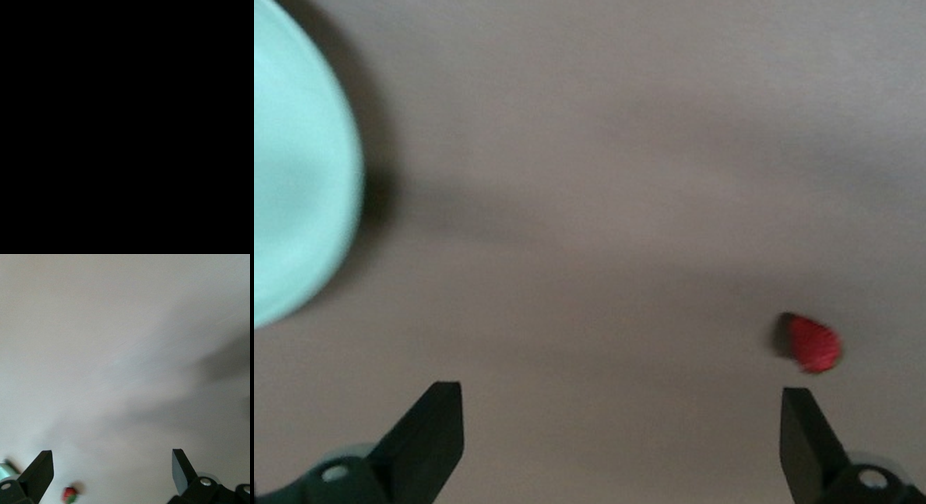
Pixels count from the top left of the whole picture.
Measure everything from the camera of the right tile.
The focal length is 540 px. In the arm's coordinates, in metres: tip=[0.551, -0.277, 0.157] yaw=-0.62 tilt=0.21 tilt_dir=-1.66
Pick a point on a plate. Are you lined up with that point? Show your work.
Plate: at (263, 193)
Spot straight below the gripper: (608, 246)
Offset right in the picture ≈ -0.177 m
Offset up in the picture ≈ 0.043 m
Picture right, in the arm's axes = (cos(yaw), sin(yaw)) = (cos(-0.62), sin(-0.62)) = (0.814, -0.581)
Picture up, in the arm's axes = (-sin(yaw), cos(yaw)) = (0.581, 0.814)
Move = offset right × picture right + offset up × picture up = -0.177 × (0.814, -0.581) + 0.043 × (0.581, 0.814) = (-0.119, 0.138) m
Goal = tip + move = (0.551, -0.277) + (-0.119, 0.138) = (0.432, -0.139) m
Length of the move = √((-0.119)² + 0.138²) = 0.182 m
Lined up (within 0.02 m)? 0.182 ≥ 0.02, so no
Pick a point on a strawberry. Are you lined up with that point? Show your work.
Strawberry: at (810, 344)
Spot straight below the gripper: (608, 246)
Offset right in the picture ≈ 0.121 m
Offset up in the picture ≈ -0.067 m
Picture right, in the arm's axes = (cos(yaw), sin(yaw)) = (cos(-0.62), sin(-0.62)) = (0.814, -0.581)
Picture up, in the arm's axes = (-sin(yaw), cos(yaw)) = (0.581, 0.814)
Move = offset right × picture right + offset up × picture up = 0.121 × (0.814, -0.581) + (-0.067) × (0.581, 0.814) = (0.060, -0.125) m
Goal = tip + move = (0.551, -0.277) + (0.060, -0.125) = (0.611, -0.402) m
Length of the move = √(0.060² + (-0.125)²) = 0.139 m
Lined up (within 0.02 m)? 0.139 ≥ 0.02, so no
